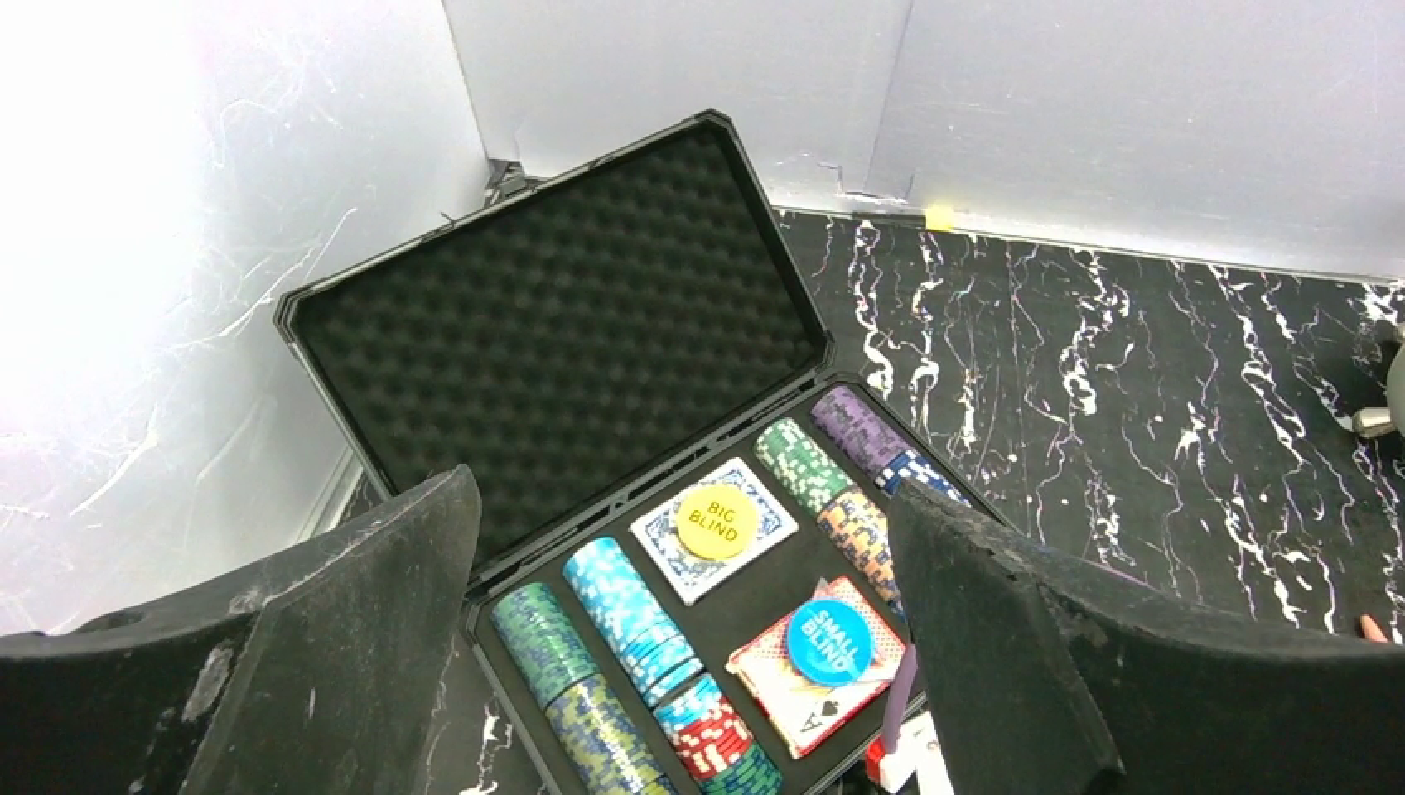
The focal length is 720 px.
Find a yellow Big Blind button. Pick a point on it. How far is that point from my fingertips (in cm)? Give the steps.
Where the fingertips would meet: at (678, 490), depth: about 14.9 cm
Yellow Big Blind button: at (714, 520), depth: about 45.4 cm
Ahead = object depth - fingertip depth = 45.4 - 14.9 = 30.5 cm
Right of the fingertips: about 1.8 cm
Down from the fingertips: about 5.6 cm
Straight-line distance = sqrt(ahead^2 + right^2 + down^2) = sqrt(30.5^2 + 1.8^2 + 5.6^2) = 31.1 cm
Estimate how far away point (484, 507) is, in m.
0.471
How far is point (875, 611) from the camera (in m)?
0.439
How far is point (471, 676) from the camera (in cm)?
46.9
